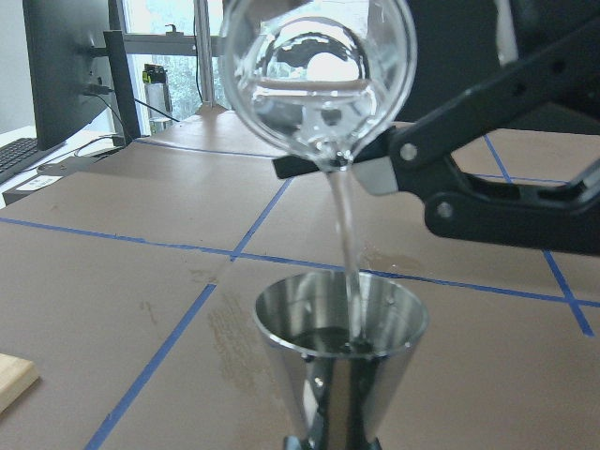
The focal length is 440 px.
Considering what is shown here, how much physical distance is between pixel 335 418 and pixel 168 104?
49.81 inches

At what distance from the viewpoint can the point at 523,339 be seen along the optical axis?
0.43m

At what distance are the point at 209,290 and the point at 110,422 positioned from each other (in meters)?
0.18

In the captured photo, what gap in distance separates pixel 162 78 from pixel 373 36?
1255 mm

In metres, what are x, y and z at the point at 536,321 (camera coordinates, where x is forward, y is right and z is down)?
(0.451, 0.245, 0.097)

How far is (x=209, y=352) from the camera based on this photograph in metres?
0.41

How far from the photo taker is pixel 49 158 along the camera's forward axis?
1182 millimetres

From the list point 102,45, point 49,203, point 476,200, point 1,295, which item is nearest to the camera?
point 476,200

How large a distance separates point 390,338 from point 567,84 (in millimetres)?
122

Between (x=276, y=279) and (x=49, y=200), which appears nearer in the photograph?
(x=276, y=279)

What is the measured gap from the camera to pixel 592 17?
0.10m

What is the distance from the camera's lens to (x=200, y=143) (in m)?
1.00

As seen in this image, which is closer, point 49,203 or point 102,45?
point 49,203

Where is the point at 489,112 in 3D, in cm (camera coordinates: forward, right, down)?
(11.7, 5.1, -3.1)

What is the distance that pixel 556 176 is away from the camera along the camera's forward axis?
83.9 cm

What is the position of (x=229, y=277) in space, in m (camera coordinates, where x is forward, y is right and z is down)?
(0.517, -0.085, 0.060)

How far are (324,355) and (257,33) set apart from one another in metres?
0.10

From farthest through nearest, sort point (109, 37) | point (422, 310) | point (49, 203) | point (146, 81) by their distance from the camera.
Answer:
point (146, 81)
point (109, 37)
point (49, 203)
point (422, 310)

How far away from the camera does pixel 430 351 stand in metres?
0.41

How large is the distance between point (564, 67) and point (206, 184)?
717 millimetres

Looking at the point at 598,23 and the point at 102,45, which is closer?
the point at 598,23

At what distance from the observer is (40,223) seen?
0.64m

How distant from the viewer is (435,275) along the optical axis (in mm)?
527
